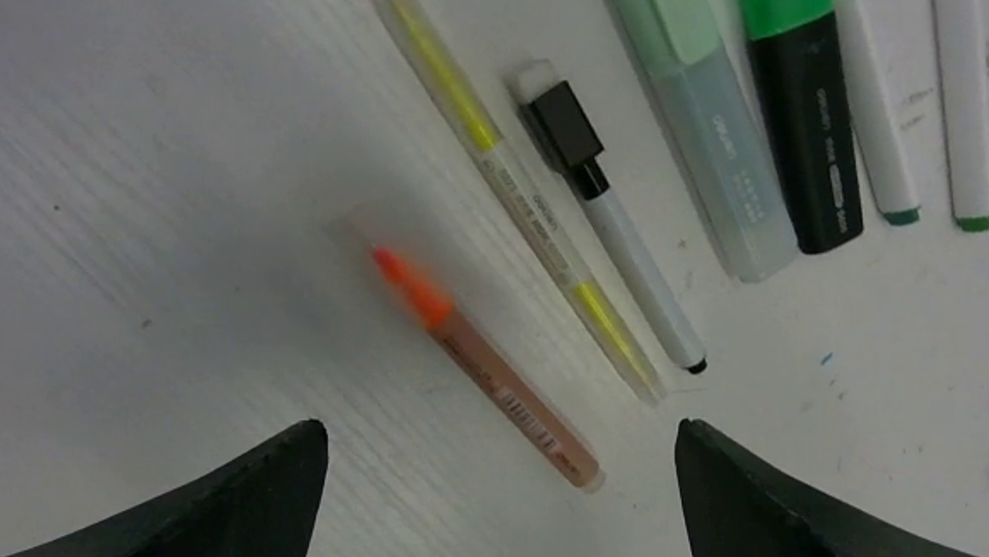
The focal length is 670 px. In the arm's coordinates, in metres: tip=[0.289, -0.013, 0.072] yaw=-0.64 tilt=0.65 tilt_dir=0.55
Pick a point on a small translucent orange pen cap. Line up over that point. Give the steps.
Small translucent orange pen cap: pixel (426, 298)
Spot straight below the gripper: (463, 367)
Error right in the image ≈ -0.011 m
Error up in the image ≈ 0.022 m
Image right, in the arm's axes = (cos(yaw), sin(yaw)) = (cos(-0.64), sin(-0.64)) = (0.802, -0.597)
Image up, in the arm's axes = (-sin(yaw), cos(yaw)) = (0.597, 0.802)
Move = error right × image right + error up × image up = -0.011 × (0.802, -0.597) + 0.022 × (0.597, 0.802) = (0.004, 0.024) m
Target = tip + move = (0.289, -0.013) + (0.004, 0.024) = (0.293, 0.011) m
Distance to move = √(0.004² + 0.024²) = 0.024 m
Lined up to begin with (within 0.02 m)? 0.024 ≥ 0.02, so no
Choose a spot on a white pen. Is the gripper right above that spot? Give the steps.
White pen: pixel (555, 118)
Spot straight below the gripper: (463, 367)
Error right in the image ≈ 0.026 m
Error up in the image ≈ 0.072 m
Image right, in the arm's axes = (cos(yaw), sin(yaw)) = (cos(-0.64), sin(-0.64)) = (0.802, -0.597)
Image up, in the arm's axes = (-sin(yaw), cos(yaw)) = (0.597, 0.802)
Move = error right × image right + error up × image up = 0.026 × (0.802, -0.597) + 0.072 × (0.597, 0.802) = (0.064, 0.042) m
Target = tip + move = (0.289, -0.013) + (0.064, 0.042) = (0.353, 0.029) m
Distance to move = √(0.064² + 0.042²) = 0.077 m
Lined up (within 0.02 m)? 0.077 ≥ 0.02, so no
